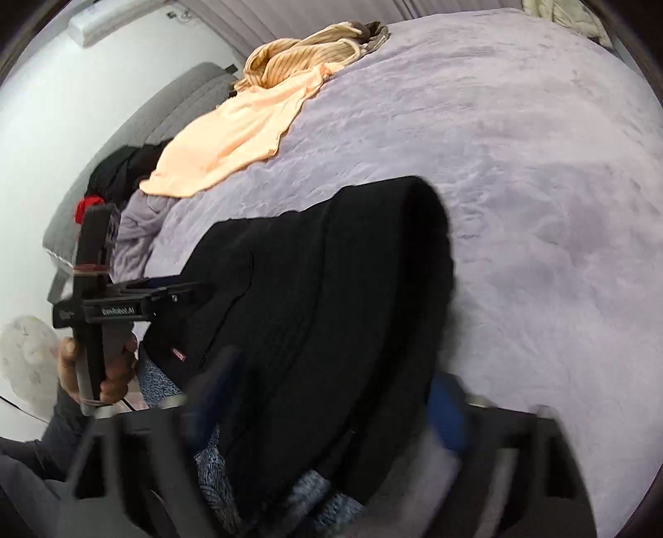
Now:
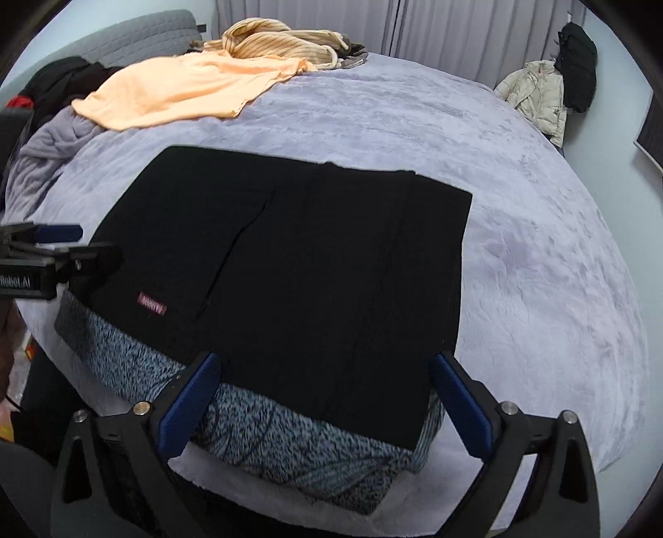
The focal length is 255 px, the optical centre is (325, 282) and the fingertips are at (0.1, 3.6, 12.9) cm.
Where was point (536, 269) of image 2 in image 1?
[619, 244]
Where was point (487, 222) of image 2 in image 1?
[540, 190]
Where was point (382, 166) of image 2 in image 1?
[407, 159]
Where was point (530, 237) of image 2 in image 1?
[605, 192]
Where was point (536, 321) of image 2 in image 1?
[616, 339]
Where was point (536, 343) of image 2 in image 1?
[608, 376]
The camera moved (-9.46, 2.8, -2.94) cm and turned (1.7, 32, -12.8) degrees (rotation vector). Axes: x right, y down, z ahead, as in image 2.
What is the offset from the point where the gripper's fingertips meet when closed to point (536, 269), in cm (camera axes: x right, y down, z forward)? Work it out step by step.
Match in image 1: (619, 244)
Lens distortion: too large to triangulate
Estimated depth: about 19.4 cm
Right of the camera: about 21.6 cm
Down from the camera: about -1.3 cm
From the fingertips = (right, down, depth) - fingertips = (21.6, -1.3, 19.4) - (0.1, 3.6, 12.9) = (21.5, -4.9, 6.5) cm
Would the fingertips close on that exact spot? no
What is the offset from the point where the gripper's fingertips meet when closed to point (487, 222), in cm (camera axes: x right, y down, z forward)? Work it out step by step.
Match in image 1: (540, 190)
Lens distortion: too large to triangulate
Estimated depth: about 22.4 cm
Right of the camera: about 17.1 cm
Down from the camera: about -6.3 cm
From the fingertips = (right, down, depth) - fingertips = (17.1, -6.3, 22.4) - (0.1, 3.6, 12.9) = (17.0, -9.9, 9.5) cm
Would the fingertips close on that exact spot? no
